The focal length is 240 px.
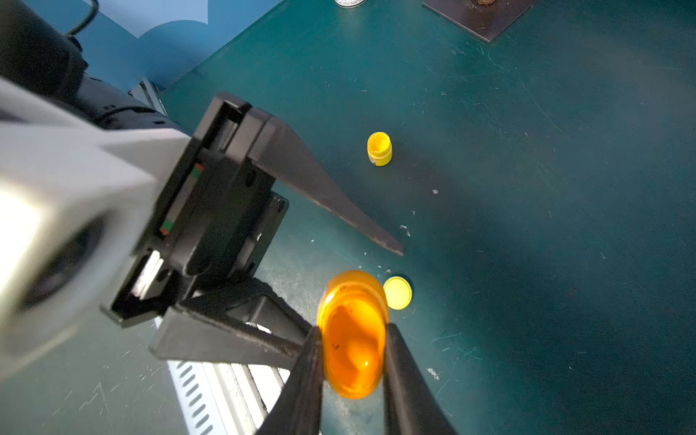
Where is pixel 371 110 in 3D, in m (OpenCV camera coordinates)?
(0.035, -0.137, 0.380)

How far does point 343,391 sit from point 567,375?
279mm

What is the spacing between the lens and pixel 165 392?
0.973ft

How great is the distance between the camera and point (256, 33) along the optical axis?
495 mm

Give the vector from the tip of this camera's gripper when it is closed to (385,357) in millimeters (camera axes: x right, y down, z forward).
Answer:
(12, -3, -13)

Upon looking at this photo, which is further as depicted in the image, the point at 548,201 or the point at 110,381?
the point at 110,381

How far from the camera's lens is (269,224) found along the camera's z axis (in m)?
0.14

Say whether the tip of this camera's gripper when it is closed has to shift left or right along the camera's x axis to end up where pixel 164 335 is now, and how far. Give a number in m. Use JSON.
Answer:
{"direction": "left", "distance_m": 0.074}

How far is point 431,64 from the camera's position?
388mm

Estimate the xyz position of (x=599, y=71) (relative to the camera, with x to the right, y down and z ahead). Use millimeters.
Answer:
(345, -169, 334)

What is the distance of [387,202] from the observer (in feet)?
1.07

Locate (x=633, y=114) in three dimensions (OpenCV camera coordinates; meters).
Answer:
(0.361, -0.105, 0.307)

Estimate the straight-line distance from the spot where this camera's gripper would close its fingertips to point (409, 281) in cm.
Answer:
21.0

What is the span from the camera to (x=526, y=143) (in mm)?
319

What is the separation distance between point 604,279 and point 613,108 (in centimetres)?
21.0

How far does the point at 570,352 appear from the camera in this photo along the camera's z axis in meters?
0.24

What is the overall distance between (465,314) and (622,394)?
0.465 ft

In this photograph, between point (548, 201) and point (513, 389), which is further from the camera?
point (548, 201)

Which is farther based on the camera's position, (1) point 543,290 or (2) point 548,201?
(2) point 548,201

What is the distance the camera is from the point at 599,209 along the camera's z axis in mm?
279

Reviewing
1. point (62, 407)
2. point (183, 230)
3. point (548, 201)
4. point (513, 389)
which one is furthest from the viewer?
point (62, 407)

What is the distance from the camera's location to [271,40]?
1.569 feet

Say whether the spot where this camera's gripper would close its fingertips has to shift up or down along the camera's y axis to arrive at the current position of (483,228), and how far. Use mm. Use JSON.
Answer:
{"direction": "up", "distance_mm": 23}

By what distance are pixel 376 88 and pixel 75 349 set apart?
1.820ft

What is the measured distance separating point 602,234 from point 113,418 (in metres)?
0.61

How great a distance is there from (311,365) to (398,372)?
0.085 ft

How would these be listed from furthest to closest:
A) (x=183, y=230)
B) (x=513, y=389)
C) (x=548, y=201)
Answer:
1. (x=548, y=201)
2. (x=513, y=389)
3. (x=183, y=230)
